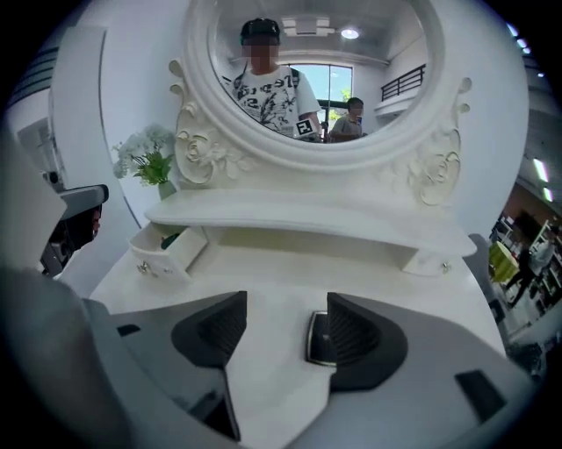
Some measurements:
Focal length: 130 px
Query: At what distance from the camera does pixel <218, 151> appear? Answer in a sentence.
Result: Looking through the camera, pixel <218, 151> is about 241 mm away.
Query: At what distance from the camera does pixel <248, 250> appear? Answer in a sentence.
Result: Looking through the camera, pixel <248, 250> is about 265 mm away.
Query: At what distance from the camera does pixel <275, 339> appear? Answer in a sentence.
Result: Looking through the camera, pixel <275, 339> is about 144 mm away.
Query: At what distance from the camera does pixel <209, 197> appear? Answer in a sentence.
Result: Looking through the camera, pixel <209, 197> is about 263 mm away.
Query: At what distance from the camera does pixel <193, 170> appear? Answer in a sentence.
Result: Looking through the camera, pixel <193, 170> is about 278 mm away.
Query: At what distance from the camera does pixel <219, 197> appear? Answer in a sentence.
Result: Looking through the camera, pixel <219, 197> is about 259 mm away.
